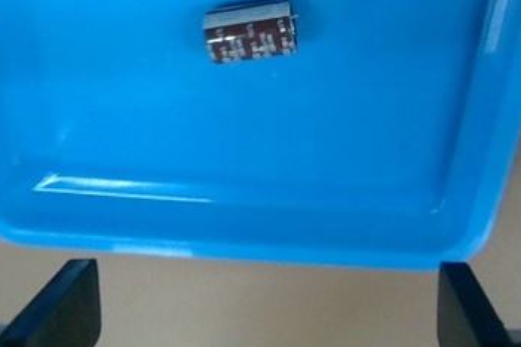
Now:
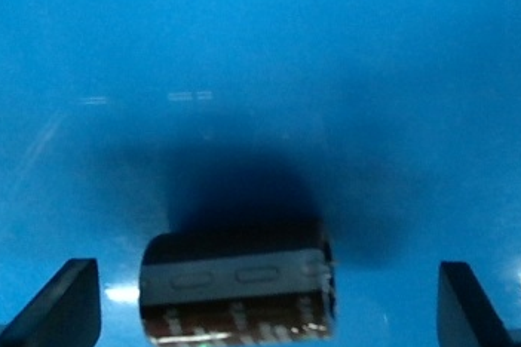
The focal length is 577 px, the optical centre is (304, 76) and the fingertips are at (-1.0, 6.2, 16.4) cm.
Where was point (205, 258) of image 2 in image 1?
[236, 8]
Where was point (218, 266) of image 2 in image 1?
[242, 10]
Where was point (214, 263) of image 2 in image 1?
[240, 10]
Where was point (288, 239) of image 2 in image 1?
[274, 1]
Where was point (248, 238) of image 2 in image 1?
[255, 2]
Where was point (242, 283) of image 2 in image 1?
[252, 16]
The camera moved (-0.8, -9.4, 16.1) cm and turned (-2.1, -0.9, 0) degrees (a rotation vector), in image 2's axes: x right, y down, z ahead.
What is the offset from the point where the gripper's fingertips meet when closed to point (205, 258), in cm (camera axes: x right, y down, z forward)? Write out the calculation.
In image 1: (236, 8)
Lens distortion: small
Corrected for the turn = (236, 8) rotated by (2.1, 0.9, 0) degrees = (245, -13)
Disparity in y = -13 - 258 = -271 px
Pixels from centre = -13 - 76 = -89 px
Depth = (focal length * move down - pixels from centre * move ahead) / disparity = (577 * (-9.4) - (-89) * 16.1) / (-271) = (-5423.8 - (-1432.9)) / (-271) = -3990.9 / (-271) = 14.7 cm
Right of the camera = (x - centre x) * depth / focal length = (205 - 304) * 14.7 / 577 = -2.5 cm
Down from the camera = (y - centre y) * depth / focal length = (258 - 76) * 14.7 / 577 = 4.6 cm
From the fingertips = (right, down, depth) - fingertips = (-2.5, 4.6, 14.7) - (-1.0, 6.2, 16.4) = (-1.5, -1.6, -1.7) cm
Between the fingers? maybe
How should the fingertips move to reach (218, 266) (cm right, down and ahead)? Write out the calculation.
In image 1: (242, 10)
Lens distortion: small
Corrected for the turn = (242, 10) rotated by (2.1, 0.9, 0) degrees = (251, -11)
Disparity in y = -11 - 266 = -277 px
Pixels from centre = -11 - 76 = -87 px
Depth = (focal length * move down - pixels from centre * move ahead) / disparity = (577 * (-9.4) - (-87) * 16.1) / (-277) = (-5423.8 - (-1400.7)) / (-277) = -4023.1 / (-277) = 14.5 cm
Right of the camera = (x - centre x) * depth / focal length = (218 - 304) * 14.5 / 577 = -2.2 cm
Down from the camera = (y - centre y) * depth / focal length = (266 - 76) * 14.5 / 577 = 4.8 cm
From the fingertips = (right, down, depth) - fingertips = (-2.2, 4.8, 14.5) - (-1.0, 6.2, 16.4) = (-1.2, -1.4, -1.9) cm
Between the fingers? maybe
